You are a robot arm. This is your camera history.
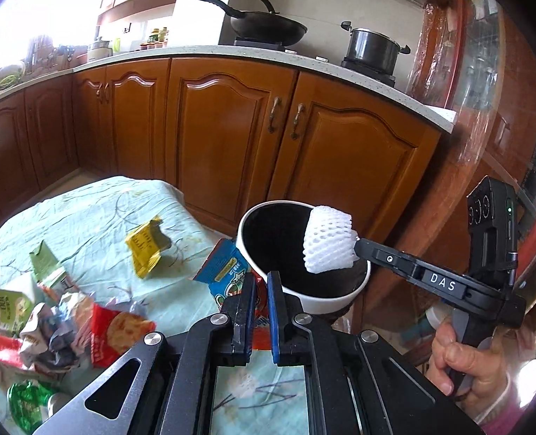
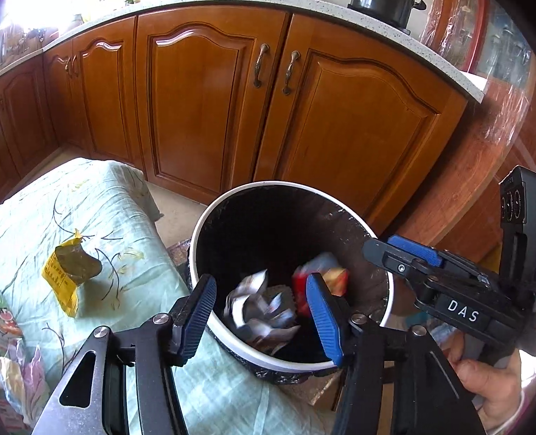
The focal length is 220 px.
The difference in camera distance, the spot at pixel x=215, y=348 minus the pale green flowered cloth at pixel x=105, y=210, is -0.055 metres.
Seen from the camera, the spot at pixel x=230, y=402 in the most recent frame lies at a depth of 0.114 metres.
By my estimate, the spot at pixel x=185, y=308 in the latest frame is 0.080 metres from the camera.
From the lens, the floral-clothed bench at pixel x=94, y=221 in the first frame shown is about 0.268 metres away.
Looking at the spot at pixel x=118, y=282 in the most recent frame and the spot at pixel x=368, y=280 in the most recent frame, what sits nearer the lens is the spot at pixel x=118, y=282 in the most recent frame.
